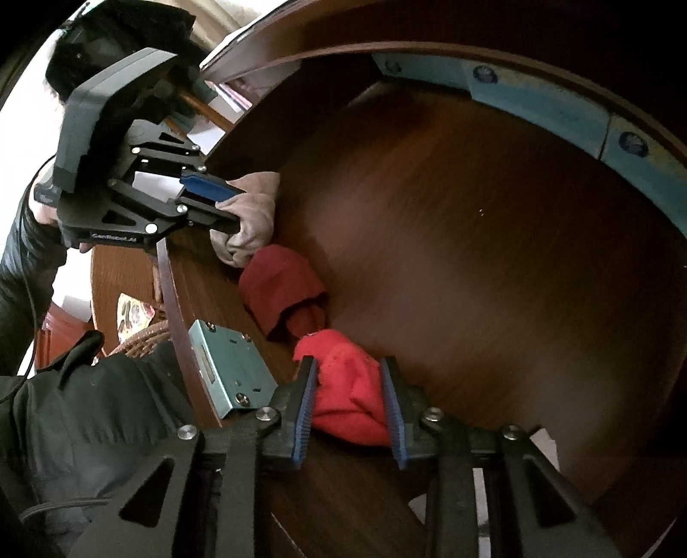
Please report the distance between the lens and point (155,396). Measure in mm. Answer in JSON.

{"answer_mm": 226}

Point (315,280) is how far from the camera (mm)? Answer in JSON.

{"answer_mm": 214}

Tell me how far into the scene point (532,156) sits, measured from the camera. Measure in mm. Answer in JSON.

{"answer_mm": 164}

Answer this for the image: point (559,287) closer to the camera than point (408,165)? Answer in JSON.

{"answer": true}

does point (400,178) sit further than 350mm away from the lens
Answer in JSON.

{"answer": false}

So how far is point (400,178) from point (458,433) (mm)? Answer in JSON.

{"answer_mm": 214}

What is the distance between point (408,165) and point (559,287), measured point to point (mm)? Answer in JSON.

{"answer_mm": 169}

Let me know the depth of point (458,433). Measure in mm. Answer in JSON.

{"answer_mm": 72}

